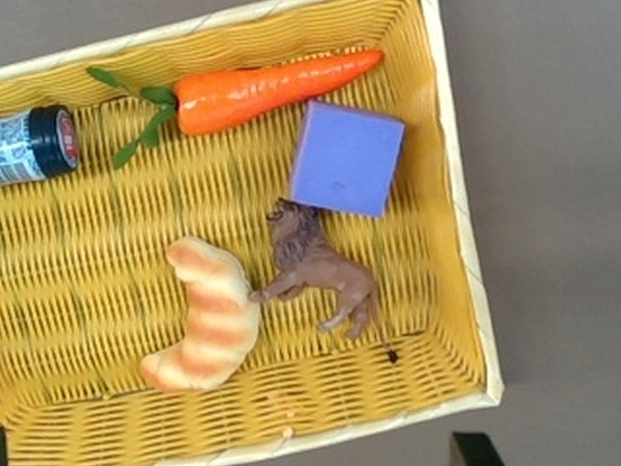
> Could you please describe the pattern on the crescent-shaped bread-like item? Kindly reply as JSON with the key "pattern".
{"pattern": "orange-brown stripes on a cream background"}
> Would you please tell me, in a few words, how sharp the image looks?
Slightly soft and grainy.
> So how far away from us is the yellow basket located at x=148, y=41 in this picture? (Unit: m)
It's roughly 0.451 metres from the lens.
> Check whether the distance from the camera to the spot at pixel x=323, y=146 exceeds 0.26 metres. Yes or no?
yes
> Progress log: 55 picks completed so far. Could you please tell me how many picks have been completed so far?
So far, 55 picks have been completed.
> Find the depth of the spot at pixel x=301, y=288. (Unit: m)
The spot at pixel x=301, y=288 sits about 0.542 metres away.
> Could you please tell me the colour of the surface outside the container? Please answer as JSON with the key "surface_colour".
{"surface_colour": "grey"}
> How far is the spot at pixel x=530, y=22 from where the picture was taken? (Unit: m)
Roughly 0.514 metres from the viewpoint.
